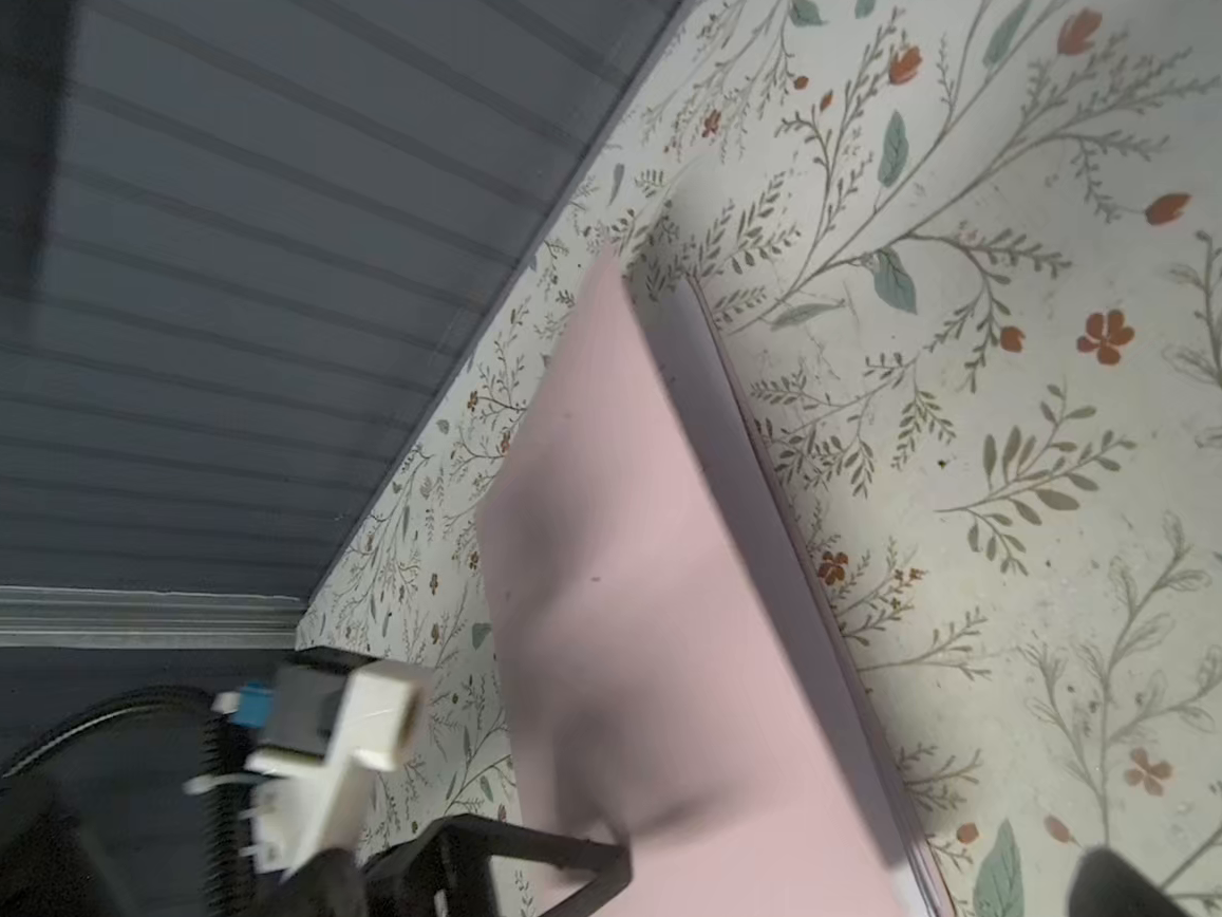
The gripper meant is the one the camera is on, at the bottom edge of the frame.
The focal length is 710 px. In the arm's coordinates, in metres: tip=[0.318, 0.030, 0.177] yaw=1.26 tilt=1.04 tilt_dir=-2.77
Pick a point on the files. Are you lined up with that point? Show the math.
Files: at (767, 525)
Spot straight below the gripper: (1133, 777)
Error right in the picture ~ -0.138 m
Error up in the picture ~ 0.091 m
Picture right, in the arm's axes = (cos(yaw), sin(yaw)) = (cos(1.26), sin(1.26)) = (0.306, 0.952)
Picture up, in the arm's axes = (-sin(yaw), cos(yaw)) = (-0.952, 0.306)
Move = error right * picture right + error up * picture up = -0.138 * (0.306, 0.952) + 0.091 * (-0.952, 0.306) = (-0.129, -0.104) m
Target = tip + move = (0.318, 0.030) + (-0.129, -0.104) = (0.189, -0.074) m
Distance to move = sqrt((-0.129)**2 + (-0.104)**2) = 0.166 m
Lined up (within 0.02 m)? 0.166 >= 0.02, so no
